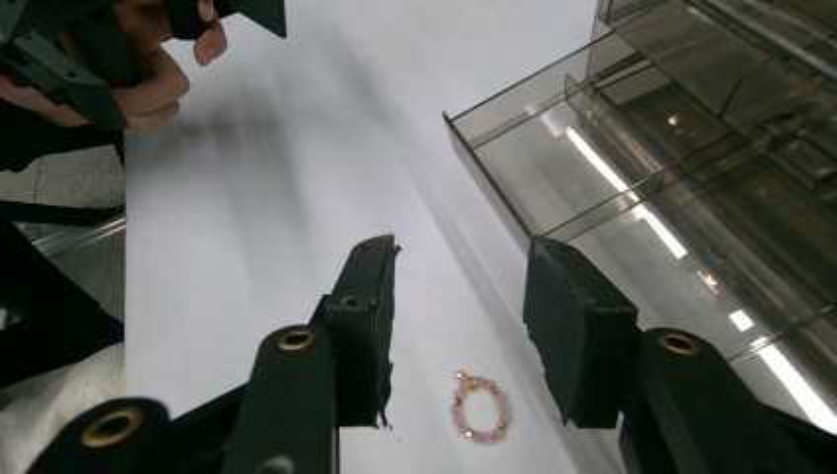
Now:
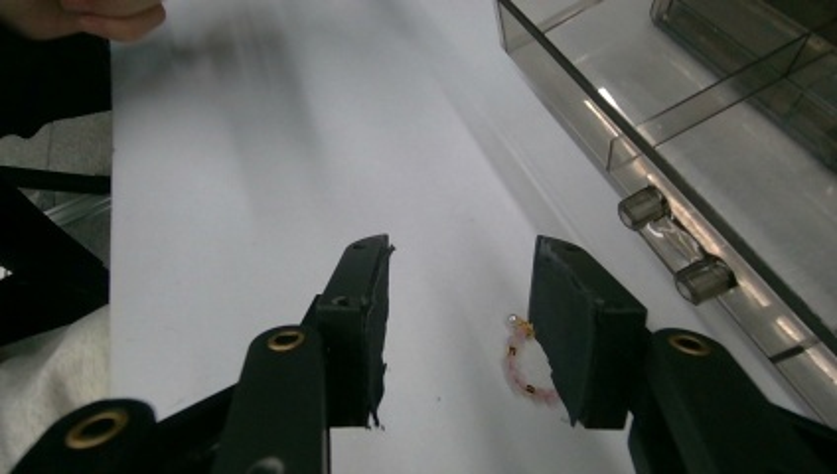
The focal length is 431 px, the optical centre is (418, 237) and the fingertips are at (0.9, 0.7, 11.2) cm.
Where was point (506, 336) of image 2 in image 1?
[454, 389]
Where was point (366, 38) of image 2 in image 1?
[348, 124]
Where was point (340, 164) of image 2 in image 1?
[324, 237]
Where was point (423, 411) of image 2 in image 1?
[387, 451]
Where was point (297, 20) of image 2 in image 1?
[290, 105]
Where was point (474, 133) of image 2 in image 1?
[434, 215]
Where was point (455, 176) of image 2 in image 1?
[417, 252]
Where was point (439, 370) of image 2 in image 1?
[400, 416]
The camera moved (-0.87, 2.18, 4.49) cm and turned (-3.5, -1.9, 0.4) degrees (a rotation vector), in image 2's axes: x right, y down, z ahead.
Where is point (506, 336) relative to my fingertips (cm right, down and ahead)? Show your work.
In image 1: (454, 389)
Lens distortion: small
Corrected for the turn = (454, 389) rotated by (3.5, 1.9, -0.4) degrees = (469, 360)
Disparity in x = 469 - 506 = -37 px
Pixels from centre = 469 - 418 = 51 px
Depth = (focal length * move right - pixels from centre * move ahead) / disparity = (431 * (-0.87) - 51 * 4.49) / (-37) = (-374.97 - 228.99) / (-37) = -603.96 / (-37) = 16.3 cm
Right of the camera = (x - centre x) * depth / focal length = (506 - 418) * 16.3 / 431 = 3.3 cm
Down from the camera = (y - centre y) * depth / focal length = (336 - 237) * 16.3 / 431 = 3.7 cm
Offset = (right, down, depth) - fingertips = (3.3, 3.7, 16.3) - (0.9, 0.7, 11.2) = (2.4, 3.0, 5.1) cm
Between the fingers? no
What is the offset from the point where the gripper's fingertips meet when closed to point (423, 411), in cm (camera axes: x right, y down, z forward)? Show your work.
In image 1: (387, 451)
Lens distortion: small
Corrected for the turn = (387, 451) rotated by (3.5, 1.9, -0.4) degrees = (403, 419)
Disparity in x = 403 - 423 = -20 px
Pixels from centre = 403 - 418 = -15 px
Depth = (focal length * move right - pixels from centre * move ahead) / disparity = (431 * (-0.87) - (-15) * 4.49) / (-20) = (-374.97 - (-67.35)) / (-20) = -307.62 / (-20) = 15.4 cm
Right of the camera = (x - centre x) * depth / focal length = (423 - 418) * 15.4 / 431 = 0.2 cm
Down from the camera = (y - centre y) * depth / focal length = (411 - 237) * 15.4 / 431 = 6.2 cm
Offset = (right, down, depth) - fingertips = (0.2, 6.2, 15.4) - (0.9, 0.7, 11.2) = (-0.7, 5.5, 4.2) cm
Between the fingers? no
